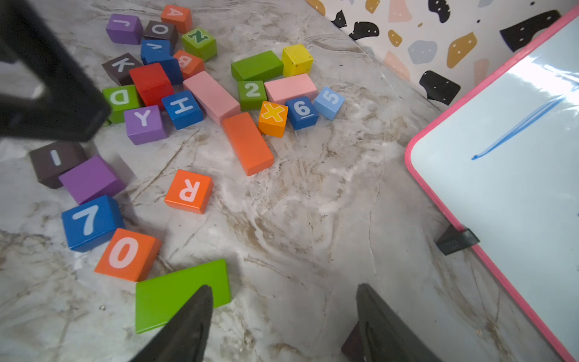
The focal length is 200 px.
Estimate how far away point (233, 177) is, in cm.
20.0
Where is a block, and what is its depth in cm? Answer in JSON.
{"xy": [252, 151], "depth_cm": 19.9}
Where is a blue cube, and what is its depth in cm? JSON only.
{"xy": [328, 102], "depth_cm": 24.4}
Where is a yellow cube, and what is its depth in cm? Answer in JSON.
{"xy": [296, 57], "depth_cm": 24.6}
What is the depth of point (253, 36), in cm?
29.6
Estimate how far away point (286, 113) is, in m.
0.219
